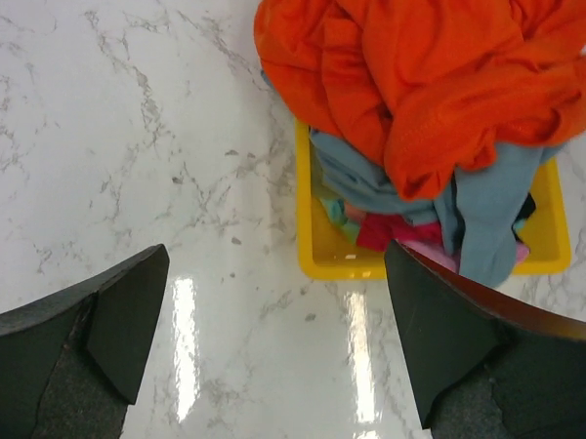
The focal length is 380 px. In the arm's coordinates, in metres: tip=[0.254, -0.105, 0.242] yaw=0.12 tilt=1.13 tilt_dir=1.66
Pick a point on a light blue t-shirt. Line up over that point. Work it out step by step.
Light blue t-shirt: pixel (488, 216)
Going straight down, the gripper lands at: (263, 284)
Error right in the image ≈ 0.173 m
Error up in the image ≈ 0.048 m
Image right, in the arm's axes = (cos(yaw), sin(yaw)) = (cos(0.12), sin(0.12)) = (0.993, 0.120)
Image up, in the arm's axes = (-sin(yaw), cos(yaw)) = (-0.120, 0.993)
Move = error right × image right + error up × image up = 0.173 × (0.993, 0.120) + 0.048 × (-0.120, 0.993) = (0.166, 0.068) m
Goal = tip + move = (0.254, -0.105) + (0.166, 0.068) = (0.420, -0.037) m
Length of the move = √(0.166² + 0.068²) = 0.179 m
Lined up before the move (within 0.02 m)? 0.179 ≥ 0.02, so no
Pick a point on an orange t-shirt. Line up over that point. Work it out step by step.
Orange t-shirt: pixel (430, 68)
Going straight down, the gripper lands at: (263, 284)
Error right in the image ≈ 0.119 m
Error up in the image ≈ 0.150 m
Image right, in the arm's axes = (cos(yaw), sin(yaw)) = (cos(0.12), sin(0.12)) = (0.993, 0.120)
Image up, in the arm's axes = (-sin(yaw), cos(yaw)) = (-0.120, 0.993)
Move = error right × image right + error up × image up = 0.119 × (0.993, 0.120) + 0.150 × (-0.120, 0.993) = (0.100, 0.163) m
Goal = tip + move = (0.254, -0.105) + (0.100, 0.163) = (0.354, 0.058) m
Length of the move = √(0.100² + 0.163²) = 0.191 m
Lined up before the move (within 0.02 m)? 0.191 ≥ 0.02, so no
